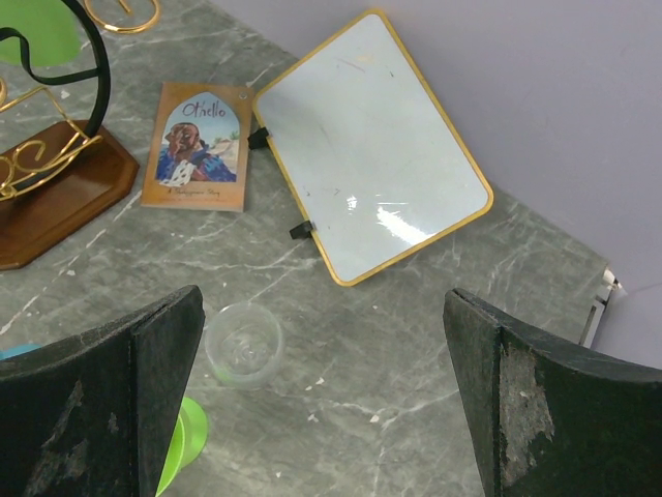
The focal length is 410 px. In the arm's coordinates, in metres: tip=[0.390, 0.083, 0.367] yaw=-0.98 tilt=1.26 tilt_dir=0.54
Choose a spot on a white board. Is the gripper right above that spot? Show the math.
White board: pixel (383, 175)
Going straight down, the gripper lands at: (286, 368)
Offset right in the picture ≈ 0.100 m
Offset up in the picture ≈ 0.219 m
Picture right, in the arm's axes = (cos(yaw), sin(yaw)) = (cos(-0.98), sin(-0.98)) = (0.557, -0.830)
Picture up, in the arm's axes = (-sin(yaw), cos(yaw)) = (0.830, 0.557)
Move = offset right × picture right + offset up × picture up = 0.100 × (0.557, -0.830) + 0.219 × (0.830, 0.557) = (0.237, 0.039) m
Target = tip + move = (0.390, 0.083) + (0.237, 0.039) = (0.627, 0.122) m
Distance to move = √(0.237² + 0.039²) = 0.240 m
Lined up (within 0.02 m)? 0.240 ≥ 0.02, so no
